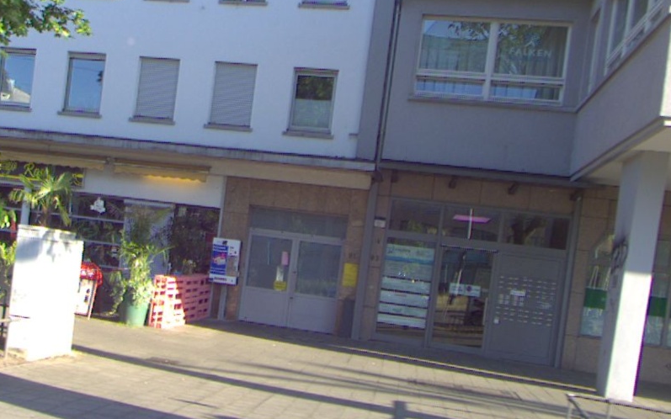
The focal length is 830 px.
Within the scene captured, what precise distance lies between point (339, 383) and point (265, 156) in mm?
7606

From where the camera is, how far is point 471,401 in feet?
39.4

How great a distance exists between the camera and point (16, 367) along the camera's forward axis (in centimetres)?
916

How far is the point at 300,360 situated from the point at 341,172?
5.90 meters

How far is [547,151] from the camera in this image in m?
19.5

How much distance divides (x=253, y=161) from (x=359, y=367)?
617 centimetres

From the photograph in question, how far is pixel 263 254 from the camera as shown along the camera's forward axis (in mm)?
20300

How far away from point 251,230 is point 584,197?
7.43 metres

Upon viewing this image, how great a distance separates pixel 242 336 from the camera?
54.9 feet

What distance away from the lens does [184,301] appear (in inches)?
693

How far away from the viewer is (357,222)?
65.0 ft

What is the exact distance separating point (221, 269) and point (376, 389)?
26.8 feet

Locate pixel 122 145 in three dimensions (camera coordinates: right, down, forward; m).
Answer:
(-4.98, -1.46, 19.07)

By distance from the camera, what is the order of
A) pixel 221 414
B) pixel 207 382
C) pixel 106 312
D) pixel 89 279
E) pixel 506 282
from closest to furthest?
1. pixel 221 414
2. pixel 207 382
3. pixel 89 279
4. pixel 106 312
5. pixel 506 282

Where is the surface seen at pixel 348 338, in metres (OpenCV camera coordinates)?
(0.25, 2.87, 19.40)

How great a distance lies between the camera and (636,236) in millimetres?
14794

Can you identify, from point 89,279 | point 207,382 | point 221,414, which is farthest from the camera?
point 89,279

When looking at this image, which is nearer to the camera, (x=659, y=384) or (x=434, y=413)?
(x=434, y=413)

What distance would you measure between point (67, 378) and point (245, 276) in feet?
36.9

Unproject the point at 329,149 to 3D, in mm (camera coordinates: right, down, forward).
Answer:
(-209, -1359, 19978)

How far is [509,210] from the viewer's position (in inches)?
771

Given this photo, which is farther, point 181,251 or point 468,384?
point 181,251

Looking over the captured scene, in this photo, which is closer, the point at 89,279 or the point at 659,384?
the point at 89,279
